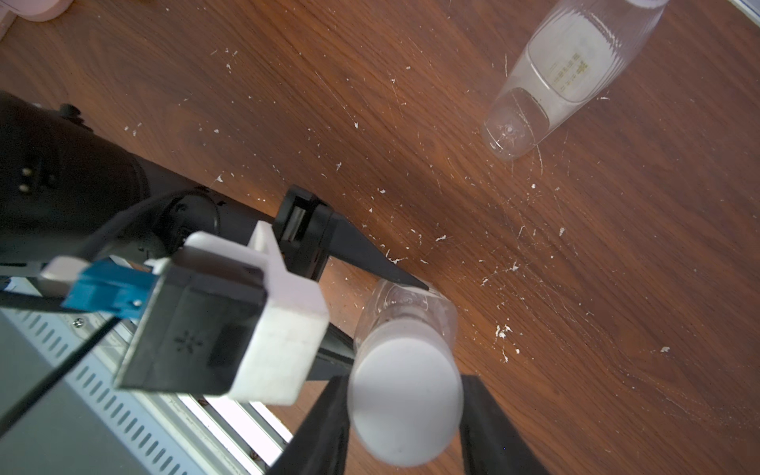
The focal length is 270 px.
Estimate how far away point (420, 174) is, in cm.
31.6
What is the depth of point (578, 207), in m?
0.317
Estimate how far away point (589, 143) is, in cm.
32.4
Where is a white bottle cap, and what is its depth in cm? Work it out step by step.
Position in the image: (405, 395)
Opposite edges: (348, 392), (462, 392)
Size in the image = 462 - 348 = 114 px
Actual size ≈ 3.6 cm
Depth = focal length · actual size / size in the image = 270 · 3.6 / 114 = 8.5 cm
